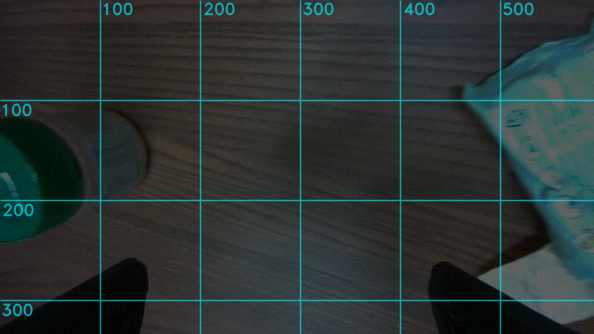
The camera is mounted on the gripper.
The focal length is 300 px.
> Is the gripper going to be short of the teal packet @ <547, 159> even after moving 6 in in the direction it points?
no
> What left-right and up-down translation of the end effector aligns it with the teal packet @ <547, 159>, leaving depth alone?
right by 5.1 in, then up by 0.4 in
